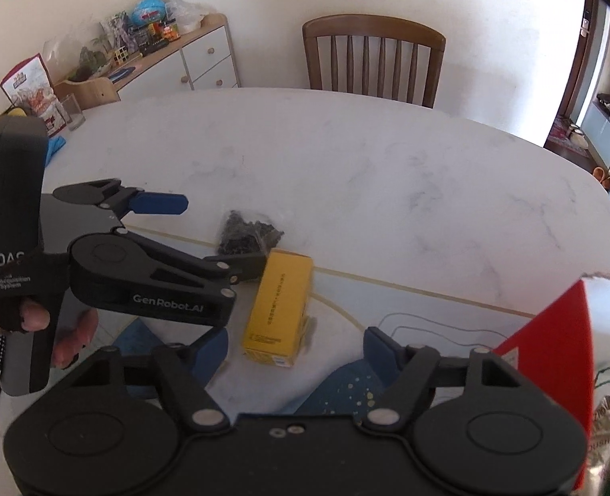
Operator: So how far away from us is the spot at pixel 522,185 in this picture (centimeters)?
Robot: Its depth is about 27 centimeters.
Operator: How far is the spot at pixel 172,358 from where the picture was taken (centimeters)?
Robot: Looks like 8 centimeters.
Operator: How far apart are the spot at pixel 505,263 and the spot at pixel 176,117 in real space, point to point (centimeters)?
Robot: The distance is about 48 centimeters.
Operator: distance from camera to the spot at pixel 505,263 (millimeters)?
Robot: Roughly 219 millimeters.
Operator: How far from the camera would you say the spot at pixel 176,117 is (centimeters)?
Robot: About 41 centimeters.
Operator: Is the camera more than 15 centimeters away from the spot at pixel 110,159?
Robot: yes
